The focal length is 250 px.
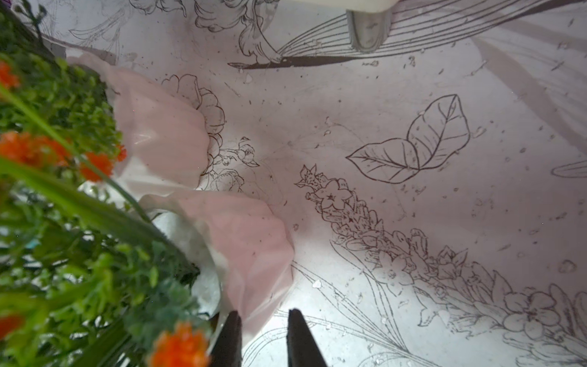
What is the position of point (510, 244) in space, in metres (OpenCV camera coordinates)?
(0.110, 0.029, 0.144)

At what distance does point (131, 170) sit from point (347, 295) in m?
0.15

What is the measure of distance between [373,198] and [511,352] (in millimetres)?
95

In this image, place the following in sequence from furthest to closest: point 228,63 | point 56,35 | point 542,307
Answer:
point 56,35 → point 228,63 → point 542,307

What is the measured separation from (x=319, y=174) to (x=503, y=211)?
0.10m

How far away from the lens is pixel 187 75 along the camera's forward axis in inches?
8.23

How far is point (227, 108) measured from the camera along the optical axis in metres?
0.20

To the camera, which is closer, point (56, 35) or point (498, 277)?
point (498, 277)

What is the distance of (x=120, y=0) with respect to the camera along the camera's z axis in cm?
23.9

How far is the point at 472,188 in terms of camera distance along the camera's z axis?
149mm

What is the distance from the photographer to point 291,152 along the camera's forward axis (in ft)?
0.59

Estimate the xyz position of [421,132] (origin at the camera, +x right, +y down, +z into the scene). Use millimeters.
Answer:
(74, -28, 158)

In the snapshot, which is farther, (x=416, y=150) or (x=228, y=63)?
(x=228, y=63)

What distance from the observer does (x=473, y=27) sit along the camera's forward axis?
0.15 m

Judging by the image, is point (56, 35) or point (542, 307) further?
point (56, 35)

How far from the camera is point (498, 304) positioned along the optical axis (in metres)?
0.14

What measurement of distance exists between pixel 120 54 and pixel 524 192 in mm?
331

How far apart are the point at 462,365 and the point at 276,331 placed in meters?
0.10

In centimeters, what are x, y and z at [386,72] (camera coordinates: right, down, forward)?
(5.7, -6.5, 16.5)

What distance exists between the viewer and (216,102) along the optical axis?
0.20 meters

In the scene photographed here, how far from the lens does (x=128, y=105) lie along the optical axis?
13.1 cm

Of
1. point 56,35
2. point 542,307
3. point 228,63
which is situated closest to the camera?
point 542,307
